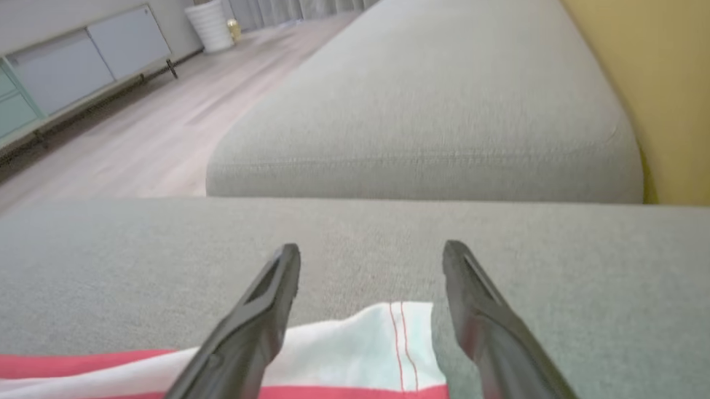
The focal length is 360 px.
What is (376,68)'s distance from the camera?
0.559 metres

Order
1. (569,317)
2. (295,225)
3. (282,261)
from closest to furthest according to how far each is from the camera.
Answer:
(282,261) < (569,317) < (295,225)

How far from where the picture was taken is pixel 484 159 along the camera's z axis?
1.227 feet

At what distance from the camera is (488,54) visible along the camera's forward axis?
0.522 metres

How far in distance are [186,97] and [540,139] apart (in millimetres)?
2252

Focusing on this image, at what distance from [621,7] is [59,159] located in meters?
2.259

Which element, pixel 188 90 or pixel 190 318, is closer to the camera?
pixel 190 318

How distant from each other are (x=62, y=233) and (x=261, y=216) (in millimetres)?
222

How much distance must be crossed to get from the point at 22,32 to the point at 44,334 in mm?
2702

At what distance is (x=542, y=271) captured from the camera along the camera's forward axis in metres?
0.183

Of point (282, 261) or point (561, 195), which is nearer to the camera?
point (282, 261)

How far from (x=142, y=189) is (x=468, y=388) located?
141.6 cm

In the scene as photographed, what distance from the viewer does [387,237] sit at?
9.30 inches

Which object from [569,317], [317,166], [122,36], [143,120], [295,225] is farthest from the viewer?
[122,36]

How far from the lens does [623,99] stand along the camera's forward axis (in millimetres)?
456

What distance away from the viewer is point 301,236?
0.256 m

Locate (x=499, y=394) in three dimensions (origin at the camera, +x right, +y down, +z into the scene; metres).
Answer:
(0.027, 0.037, 0.065)

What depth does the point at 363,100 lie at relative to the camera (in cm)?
48.7

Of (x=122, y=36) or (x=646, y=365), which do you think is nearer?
(x=646, y=365)

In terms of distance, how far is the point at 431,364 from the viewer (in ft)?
0.426

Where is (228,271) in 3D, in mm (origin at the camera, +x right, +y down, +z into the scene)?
(-84, 48, 237)

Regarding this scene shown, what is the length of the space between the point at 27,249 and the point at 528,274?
435mm

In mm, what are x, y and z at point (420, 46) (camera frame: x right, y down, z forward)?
(106, -245, 592)
